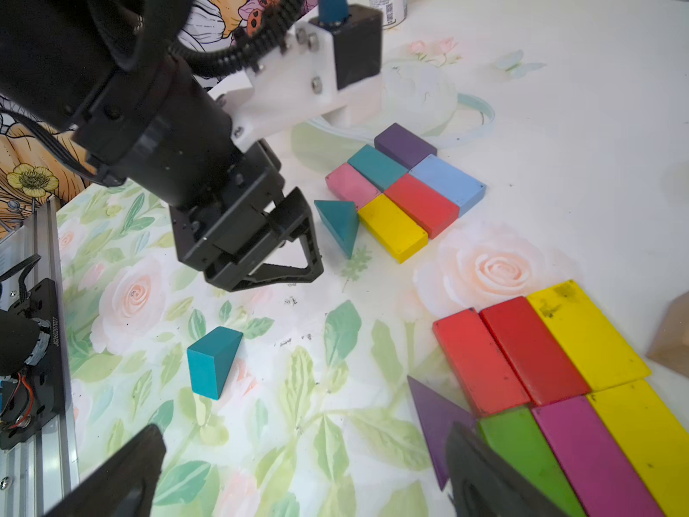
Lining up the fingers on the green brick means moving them 119 mm to the right and 64 mm down.
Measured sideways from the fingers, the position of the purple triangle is 75 mm to the right.
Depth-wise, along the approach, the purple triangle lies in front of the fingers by 52 mm.
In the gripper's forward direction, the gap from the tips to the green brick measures 39 mm.
